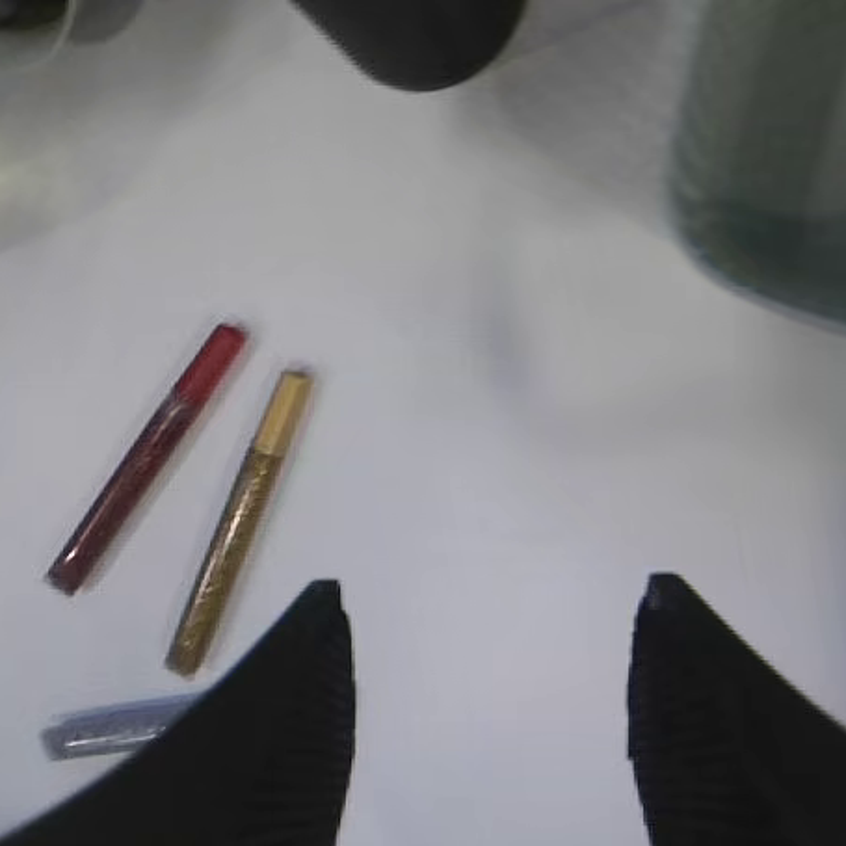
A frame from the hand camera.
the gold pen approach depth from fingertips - 22cm.
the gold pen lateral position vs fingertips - Left 9cm.
